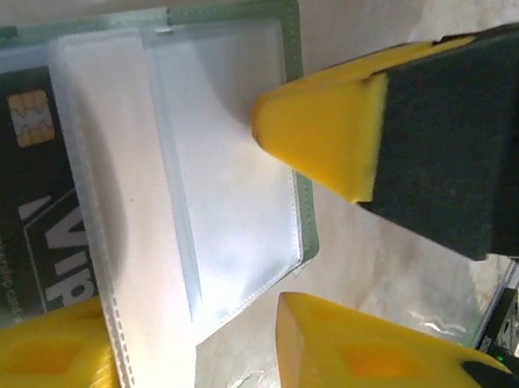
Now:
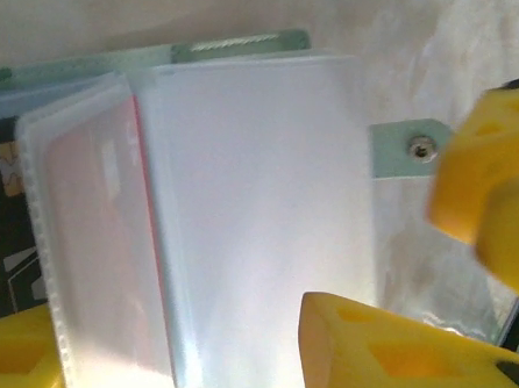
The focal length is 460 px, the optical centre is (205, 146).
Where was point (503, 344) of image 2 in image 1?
[483, 334]
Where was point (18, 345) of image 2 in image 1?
on the gripper
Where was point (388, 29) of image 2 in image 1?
[377, 14]
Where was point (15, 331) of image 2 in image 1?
on the gripper
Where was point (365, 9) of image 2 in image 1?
out of view
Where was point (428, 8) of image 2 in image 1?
out of view
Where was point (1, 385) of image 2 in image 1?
on the gripper
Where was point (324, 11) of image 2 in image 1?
out of view
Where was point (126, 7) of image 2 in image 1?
out of view
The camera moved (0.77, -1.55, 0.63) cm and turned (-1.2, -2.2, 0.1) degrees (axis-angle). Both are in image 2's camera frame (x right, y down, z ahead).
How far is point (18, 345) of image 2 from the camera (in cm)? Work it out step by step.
Match in image 1: it moves with the camera, so can't triangulate
Estimated depth ≈ 7.1 cm
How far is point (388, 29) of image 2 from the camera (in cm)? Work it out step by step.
Match in image 1: (377, 14)
Lens distortion: small
With the camera's turn undone = (377, 14) rotated by (1.2, 2.2, -0.1) degrees = (398, 1)
Shift in y = 1 - 29 = -28 px
Pixels from centre = 1 - 146 = -145 px
Depth = (focal length × move down - pixels from centre × move ahead) / shift = (460 × (-1.55) - (-145) × 0.63) / (-28) = (-713 - (-91.35)) / (-28) = -621.65 / (-28) = 22.2 cm
